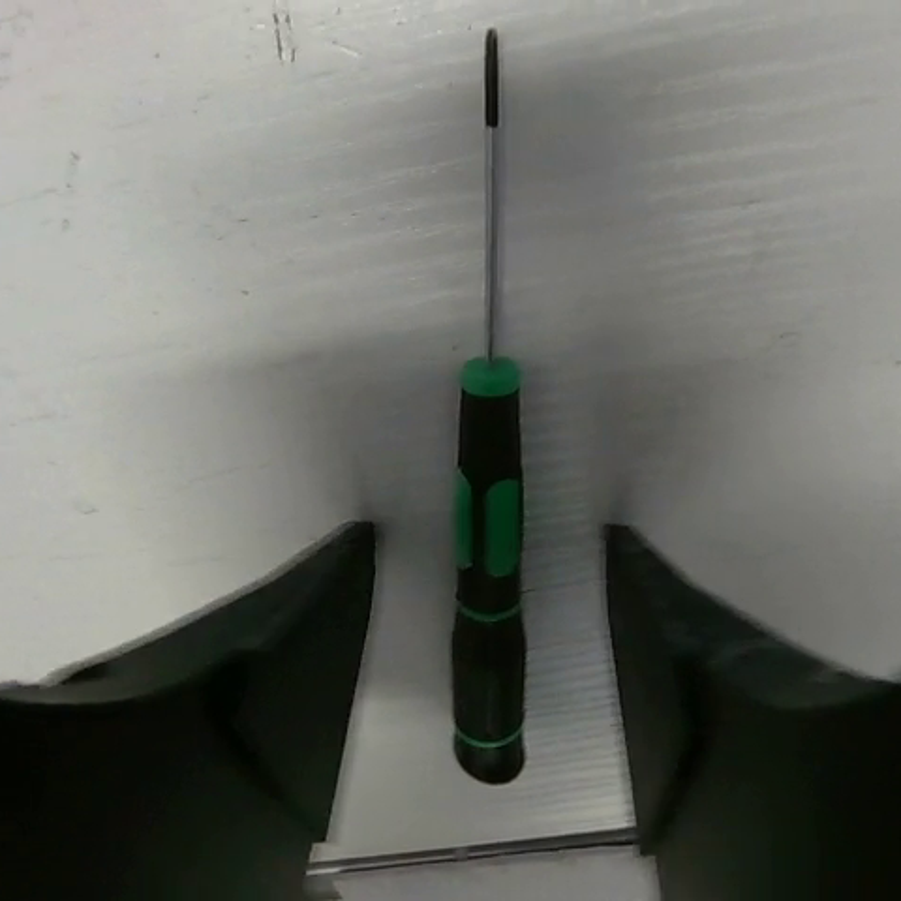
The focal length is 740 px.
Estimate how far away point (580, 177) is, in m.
0.113
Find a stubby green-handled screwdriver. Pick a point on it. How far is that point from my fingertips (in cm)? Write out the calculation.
Where the fingertips would meet: pixel (486, 540), depth ≈ 14.9 cm
Stubby green-handled screwdriver: pixel (487, 629), depth ≈ 14.8 cm
Ahead = object depth − fingertip depth = 14.8 − 14.9 = -0.1 cm
Right of the fingertips ≈ 0.0 cm
Down from the fingertips ≈ 1.8 cm
Straight-line distance = √(ahead² + right² + down²) = √((-0.1)² + 0.0² + 1.8²) = 1.8 cm
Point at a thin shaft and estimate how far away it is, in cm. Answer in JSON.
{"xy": [492, 36], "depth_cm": 10.3}
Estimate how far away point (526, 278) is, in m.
0.122
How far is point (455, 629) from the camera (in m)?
0.155
